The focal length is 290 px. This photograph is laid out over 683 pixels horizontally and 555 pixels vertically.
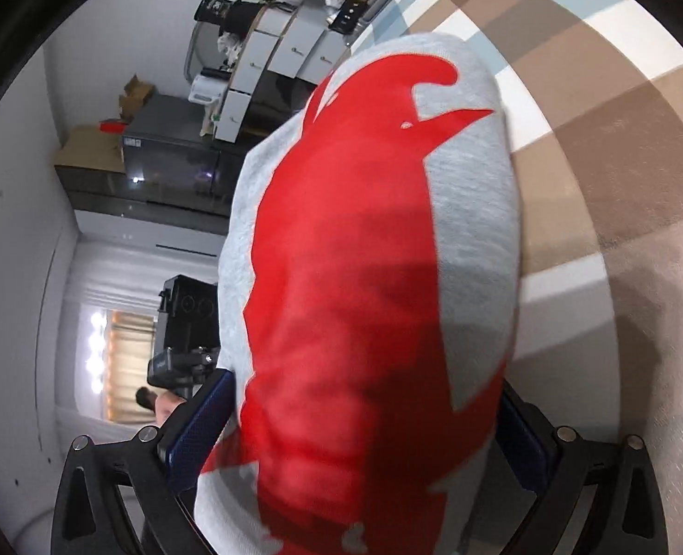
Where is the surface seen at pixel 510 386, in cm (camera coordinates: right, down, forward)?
(6.2, 3.9, 8.6)

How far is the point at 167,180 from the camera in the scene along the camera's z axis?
1897 mm

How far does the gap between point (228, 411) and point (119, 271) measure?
3.772 metres

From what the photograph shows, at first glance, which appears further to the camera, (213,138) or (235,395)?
(213,138)

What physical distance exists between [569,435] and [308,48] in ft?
5.237

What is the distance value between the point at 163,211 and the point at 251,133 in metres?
1.278

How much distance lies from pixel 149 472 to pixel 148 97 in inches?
100.02

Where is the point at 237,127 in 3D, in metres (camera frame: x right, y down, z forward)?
(-0.663, -0.946, 1.555)

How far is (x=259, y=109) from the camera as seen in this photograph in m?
1.777

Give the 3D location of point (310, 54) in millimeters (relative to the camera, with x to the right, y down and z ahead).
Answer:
(-173, -1128, 1121)

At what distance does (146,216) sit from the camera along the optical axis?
240.9cm

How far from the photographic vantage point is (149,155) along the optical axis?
1617 mm

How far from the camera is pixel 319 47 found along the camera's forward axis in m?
1.082

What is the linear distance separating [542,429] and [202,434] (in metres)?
0.110

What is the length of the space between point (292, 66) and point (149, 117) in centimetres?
119.4

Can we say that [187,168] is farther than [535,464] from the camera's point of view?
Yes

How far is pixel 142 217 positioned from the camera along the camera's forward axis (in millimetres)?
2408

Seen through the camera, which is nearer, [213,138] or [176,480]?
[176,480]

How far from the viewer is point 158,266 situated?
2999 mm

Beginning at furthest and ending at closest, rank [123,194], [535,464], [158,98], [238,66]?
[123,194], [158,98], [238,66], [535,464]

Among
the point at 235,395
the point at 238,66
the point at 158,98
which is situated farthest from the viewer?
the point at 158,98

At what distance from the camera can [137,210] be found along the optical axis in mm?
2303

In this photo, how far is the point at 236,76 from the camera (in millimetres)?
1213
